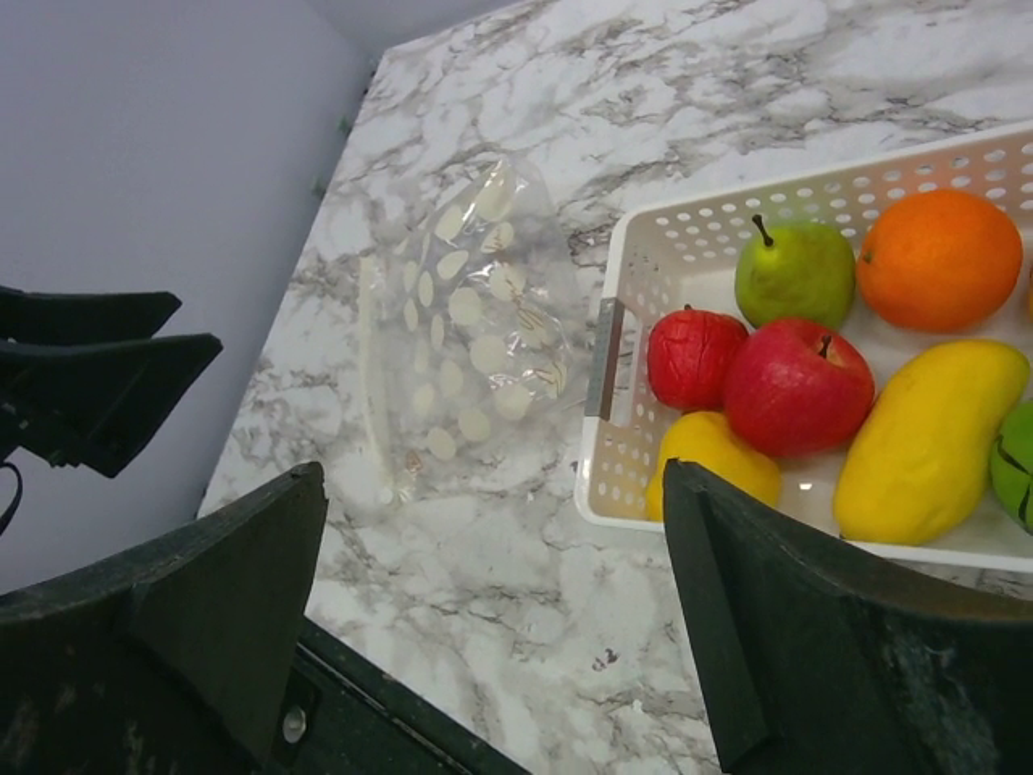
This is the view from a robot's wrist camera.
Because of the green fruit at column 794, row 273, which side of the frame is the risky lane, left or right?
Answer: right
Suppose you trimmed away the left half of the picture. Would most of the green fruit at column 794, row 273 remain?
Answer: yes
